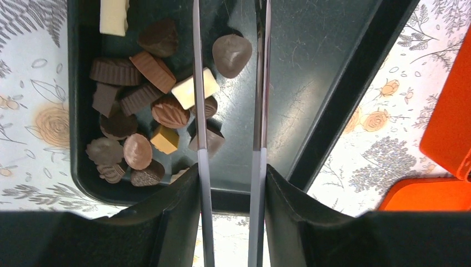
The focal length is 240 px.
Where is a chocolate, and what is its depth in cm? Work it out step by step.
Pixel: (158, 40)
Edge pixels: (143, 48), (177, 31)
Apparent size = sqrt((177 - 143)^2 + (48 - 31)^2) = 38 px
True size: about 2.7 cm
Distance from the camera = focal length * true size / apparent size = 240 * 2.7 / 38 = 17.1 cm
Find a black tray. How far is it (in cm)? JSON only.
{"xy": [334, 35], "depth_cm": 21.1}
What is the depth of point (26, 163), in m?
0.23
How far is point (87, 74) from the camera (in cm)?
17.7
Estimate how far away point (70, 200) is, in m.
0.26
